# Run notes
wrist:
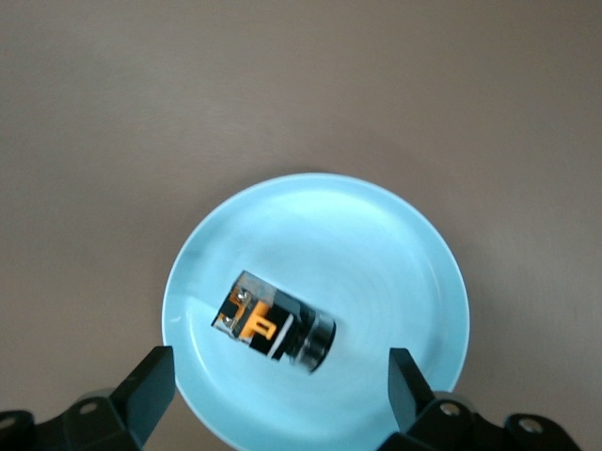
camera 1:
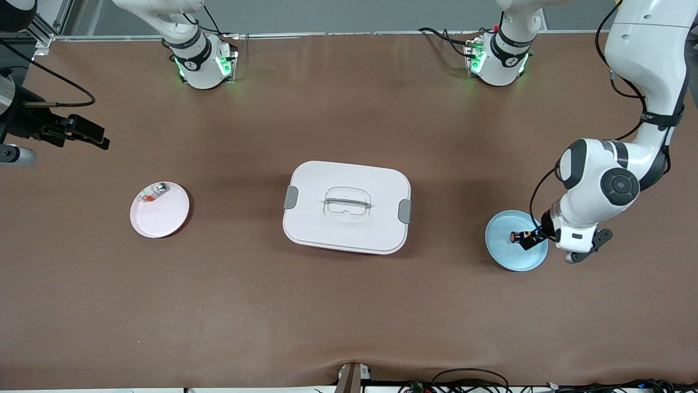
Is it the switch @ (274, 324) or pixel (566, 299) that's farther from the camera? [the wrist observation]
Pixel (566, 299)
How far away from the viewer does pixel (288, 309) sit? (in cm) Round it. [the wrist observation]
21 cm
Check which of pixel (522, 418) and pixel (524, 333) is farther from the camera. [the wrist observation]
Pixel (524, 333)
